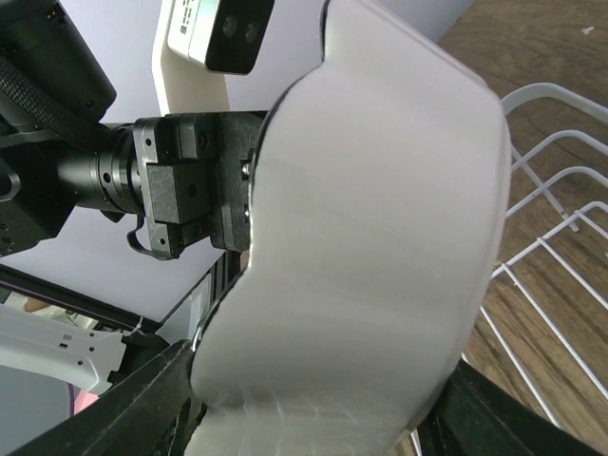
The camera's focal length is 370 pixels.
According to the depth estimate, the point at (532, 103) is 14 in from the camera.
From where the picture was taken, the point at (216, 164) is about 7 in away.
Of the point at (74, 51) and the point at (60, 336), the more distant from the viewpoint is the point at (60, 336).
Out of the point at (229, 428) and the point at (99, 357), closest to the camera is the point at (229, 428).
